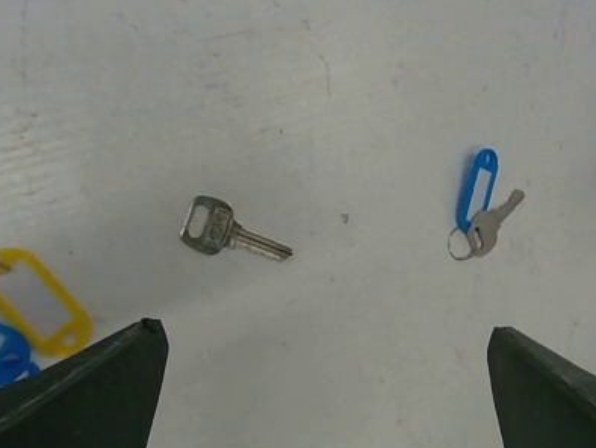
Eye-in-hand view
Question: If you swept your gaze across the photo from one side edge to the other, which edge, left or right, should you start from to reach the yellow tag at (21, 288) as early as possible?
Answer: left

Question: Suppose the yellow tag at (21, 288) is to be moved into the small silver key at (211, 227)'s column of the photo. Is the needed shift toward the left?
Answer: no

